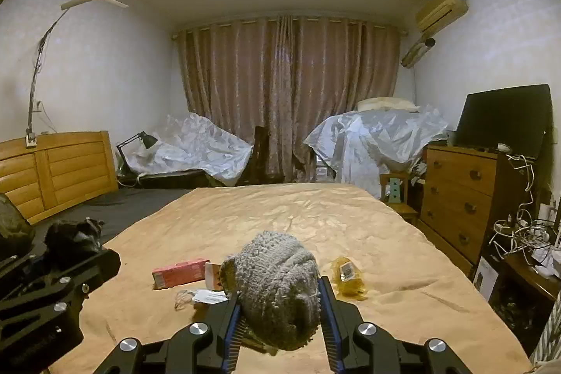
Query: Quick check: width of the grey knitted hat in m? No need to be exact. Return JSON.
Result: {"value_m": 0.04}
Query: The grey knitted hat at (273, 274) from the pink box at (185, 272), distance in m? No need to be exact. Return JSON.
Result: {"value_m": 0.40}
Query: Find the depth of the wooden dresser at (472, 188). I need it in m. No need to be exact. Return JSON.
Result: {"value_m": 0.99}
